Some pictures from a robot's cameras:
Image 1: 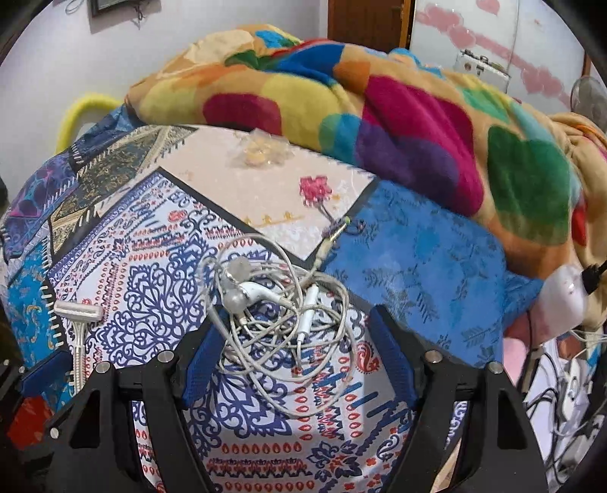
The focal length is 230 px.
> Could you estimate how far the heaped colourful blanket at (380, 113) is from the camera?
214mm.
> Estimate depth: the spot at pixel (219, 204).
169mm.
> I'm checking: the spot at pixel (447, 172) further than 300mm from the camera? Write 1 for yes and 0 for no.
0
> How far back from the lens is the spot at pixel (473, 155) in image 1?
182mm.
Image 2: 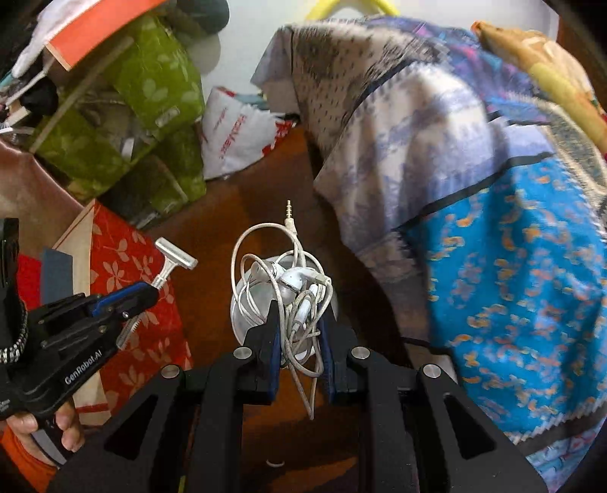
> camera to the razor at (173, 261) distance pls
186mm.
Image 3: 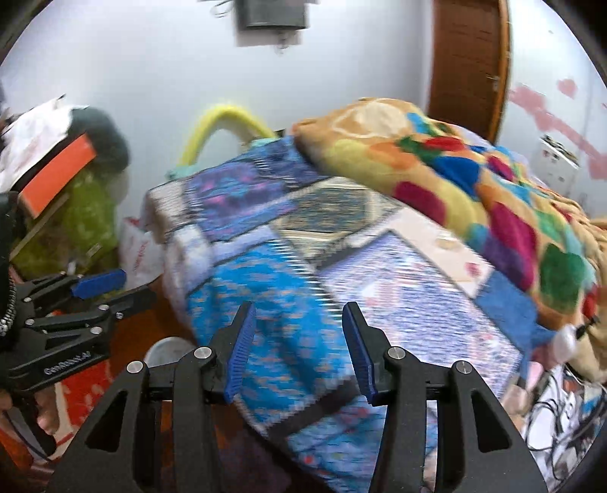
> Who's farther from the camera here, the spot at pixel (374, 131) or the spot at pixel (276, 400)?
The spot at pixel (374, 131).
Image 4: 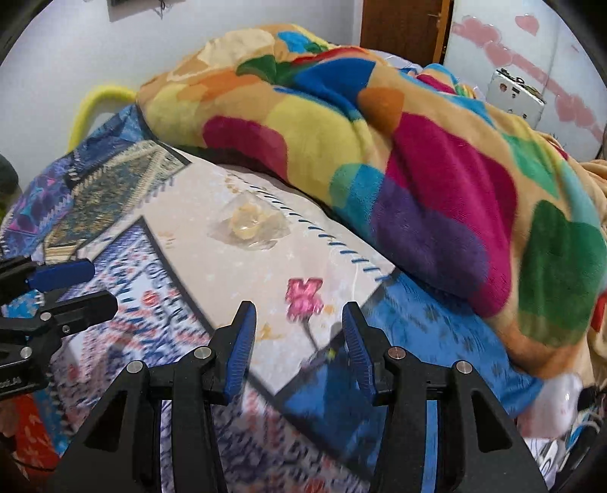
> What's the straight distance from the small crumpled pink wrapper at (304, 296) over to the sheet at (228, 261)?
58mm.
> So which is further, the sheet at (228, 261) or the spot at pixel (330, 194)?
The spot at pixel (330, 194).
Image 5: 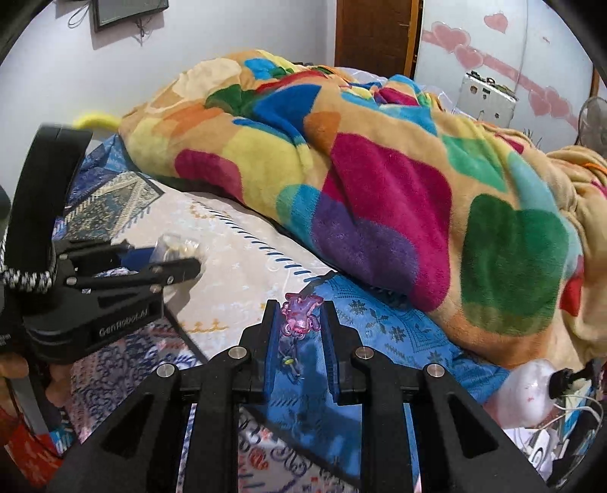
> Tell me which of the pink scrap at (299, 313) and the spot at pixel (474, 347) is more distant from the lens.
The spot at pixel (474, 347).
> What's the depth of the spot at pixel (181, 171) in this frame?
300mm.
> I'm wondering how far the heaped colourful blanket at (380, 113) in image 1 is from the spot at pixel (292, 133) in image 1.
107mm.
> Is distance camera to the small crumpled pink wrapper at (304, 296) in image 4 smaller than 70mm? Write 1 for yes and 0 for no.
0
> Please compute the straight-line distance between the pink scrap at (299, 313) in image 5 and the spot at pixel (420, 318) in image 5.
122mm.
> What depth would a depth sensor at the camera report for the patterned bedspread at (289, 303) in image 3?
307mm.
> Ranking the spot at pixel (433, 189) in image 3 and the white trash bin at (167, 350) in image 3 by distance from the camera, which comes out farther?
The white trash bin at (167, 350) in image 3.
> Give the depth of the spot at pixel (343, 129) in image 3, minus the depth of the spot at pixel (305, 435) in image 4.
528mm.
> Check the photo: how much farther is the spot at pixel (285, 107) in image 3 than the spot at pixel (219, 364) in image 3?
1167mm.
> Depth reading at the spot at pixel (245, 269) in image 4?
154mm.
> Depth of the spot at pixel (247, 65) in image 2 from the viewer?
689mm.
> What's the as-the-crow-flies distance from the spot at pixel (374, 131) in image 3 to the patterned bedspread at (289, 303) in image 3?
570mm.
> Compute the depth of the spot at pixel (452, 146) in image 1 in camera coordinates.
179mm.
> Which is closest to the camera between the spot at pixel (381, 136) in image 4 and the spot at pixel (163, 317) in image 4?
The spot at pixel (163, 317) in image 4.
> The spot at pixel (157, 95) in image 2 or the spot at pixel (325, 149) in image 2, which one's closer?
The spot at pixel (325, 149) in image 2.
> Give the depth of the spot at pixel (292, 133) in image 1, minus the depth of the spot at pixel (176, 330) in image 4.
127mm.
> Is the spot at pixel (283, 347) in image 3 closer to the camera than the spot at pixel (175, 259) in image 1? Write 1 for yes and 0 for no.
0
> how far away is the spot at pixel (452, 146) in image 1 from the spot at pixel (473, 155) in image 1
34mm.
